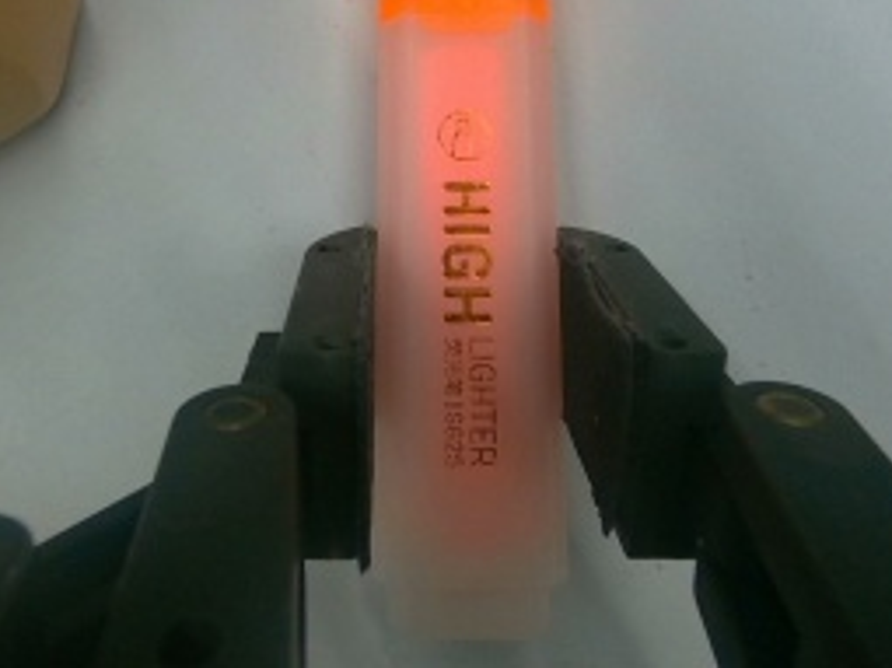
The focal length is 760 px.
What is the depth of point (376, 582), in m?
0.10
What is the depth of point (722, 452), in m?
0.07
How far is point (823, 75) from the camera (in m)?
0.12
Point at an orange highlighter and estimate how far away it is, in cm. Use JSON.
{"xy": [466, 470], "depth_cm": 8.3}
